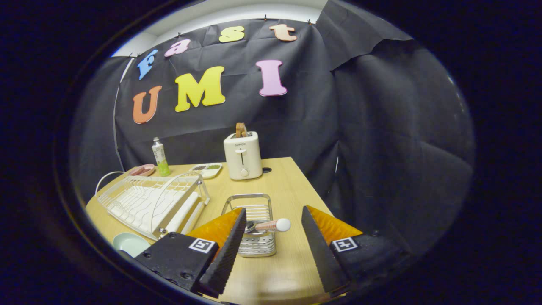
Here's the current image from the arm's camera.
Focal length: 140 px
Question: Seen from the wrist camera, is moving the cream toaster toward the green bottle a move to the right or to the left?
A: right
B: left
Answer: B

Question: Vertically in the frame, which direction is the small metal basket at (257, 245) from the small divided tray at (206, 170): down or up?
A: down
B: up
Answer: A

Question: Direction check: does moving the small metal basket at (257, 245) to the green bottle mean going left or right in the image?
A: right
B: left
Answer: B

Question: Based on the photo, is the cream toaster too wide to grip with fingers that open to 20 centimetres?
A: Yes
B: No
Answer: B

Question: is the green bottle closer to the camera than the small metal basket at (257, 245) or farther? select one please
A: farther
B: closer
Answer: A

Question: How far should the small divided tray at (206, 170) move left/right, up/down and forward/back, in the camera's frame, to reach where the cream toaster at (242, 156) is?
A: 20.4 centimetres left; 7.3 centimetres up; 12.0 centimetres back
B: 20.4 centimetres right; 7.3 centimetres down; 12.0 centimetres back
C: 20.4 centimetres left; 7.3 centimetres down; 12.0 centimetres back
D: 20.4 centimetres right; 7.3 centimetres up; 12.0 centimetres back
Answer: D

